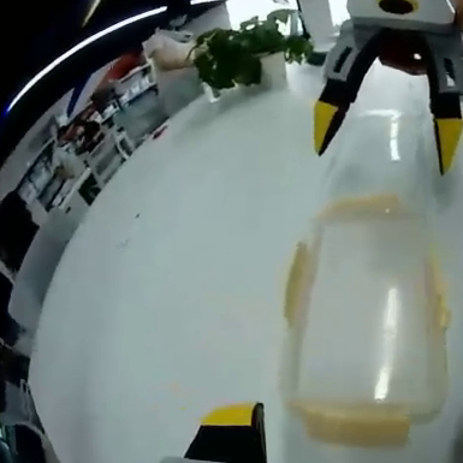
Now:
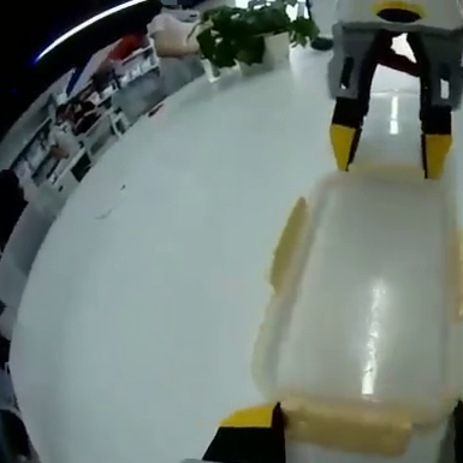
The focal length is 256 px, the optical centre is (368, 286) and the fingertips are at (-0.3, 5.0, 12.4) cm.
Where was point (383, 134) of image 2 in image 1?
[381, 157]
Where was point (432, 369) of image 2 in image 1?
[421, 372]
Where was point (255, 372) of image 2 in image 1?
[278, 382]
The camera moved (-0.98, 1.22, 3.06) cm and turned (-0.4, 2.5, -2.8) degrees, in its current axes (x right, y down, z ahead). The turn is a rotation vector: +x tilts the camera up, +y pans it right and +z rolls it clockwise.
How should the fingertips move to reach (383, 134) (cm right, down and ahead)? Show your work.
Match in image 1: (381, 157)
Lens distortion: too large to triangulate
Depth by eye ≈ 25.1 cm
Right of the camera ≈ 1.6 cm
Down from the camera ≈ -17.1 cm
From the fingertips = (right, down, depth) − fingertips = (1.6, -17.1, 25.1) − (-0.3, 5.0, 12.4) = (1.9, -22.1, 12.7) cm
Is that point where the fingertips would close? no
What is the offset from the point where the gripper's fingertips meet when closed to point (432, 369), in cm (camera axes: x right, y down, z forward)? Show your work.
Match in image 1: (421, 372)
Lens distortion: small
Without the rotation = (421, 372) rotated by (0.4, -2.5, 2.8) degrees = (405, 372)
Shift in x = 405 − 432 = -27 px
Pixels from centre = 405 − 368 = 37 px
Depth = (focal length × move right − pixels from centre × move ahead) ÷ shift = (256 × (-0.98) − 37 × 3.06) ÷ (-27) = (-250.88 − 113.22) ÷ (-27) = -364.1 ÷ (-27) = 13.5 cm
Right of the camera ≈ 3.6 cm
Down from the camera ≈ 4.7 cm
From the fingertips = (right, down, depth) − fingertips = (3.6, 4.7, 13.5) − (-0.3, 5.0, 12.4) = (3.9, -0.3, 1.1) cm
Is that point where the fingertips would close? maybe
